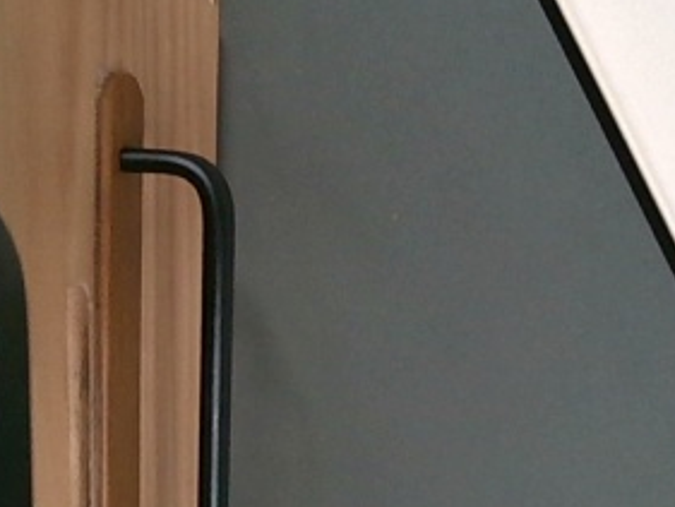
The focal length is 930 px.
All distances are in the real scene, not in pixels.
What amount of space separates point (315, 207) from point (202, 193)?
0.137m

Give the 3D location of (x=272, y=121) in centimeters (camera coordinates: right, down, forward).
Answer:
(-2.8, -5.6, 39.7)

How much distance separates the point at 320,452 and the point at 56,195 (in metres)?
0.221

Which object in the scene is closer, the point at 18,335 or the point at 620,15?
the point at 18,335

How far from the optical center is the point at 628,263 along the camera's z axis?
385 mm

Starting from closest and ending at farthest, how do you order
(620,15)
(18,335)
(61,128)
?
(18,335), (61,128), (620,15)

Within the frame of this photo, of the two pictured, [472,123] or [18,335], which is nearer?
[18,335]

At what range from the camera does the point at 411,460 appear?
40.6 centimetres

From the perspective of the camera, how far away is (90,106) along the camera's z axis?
0.247m

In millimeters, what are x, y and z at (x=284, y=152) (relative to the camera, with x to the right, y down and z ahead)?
(-23, -43, 398)

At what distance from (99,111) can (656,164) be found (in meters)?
0.231

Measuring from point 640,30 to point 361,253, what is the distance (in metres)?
0.144

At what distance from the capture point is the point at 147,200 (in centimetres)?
29.1

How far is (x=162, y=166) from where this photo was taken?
26.7cm

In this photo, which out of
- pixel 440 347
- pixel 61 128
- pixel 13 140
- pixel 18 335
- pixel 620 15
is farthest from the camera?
pixel 440 347

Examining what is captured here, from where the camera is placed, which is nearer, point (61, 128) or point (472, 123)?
point (61, 128)

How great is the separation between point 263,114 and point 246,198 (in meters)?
0.037

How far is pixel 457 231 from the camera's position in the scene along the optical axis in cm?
39.3

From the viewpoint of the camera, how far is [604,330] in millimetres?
389

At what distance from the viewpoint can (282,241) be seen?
403mm

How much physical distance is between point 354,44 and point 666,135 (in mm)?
132

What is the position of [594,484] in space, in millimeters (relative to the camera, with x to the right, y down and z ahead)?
(111, 100, 397)

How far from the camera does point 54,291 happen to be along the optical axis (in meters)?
0.226
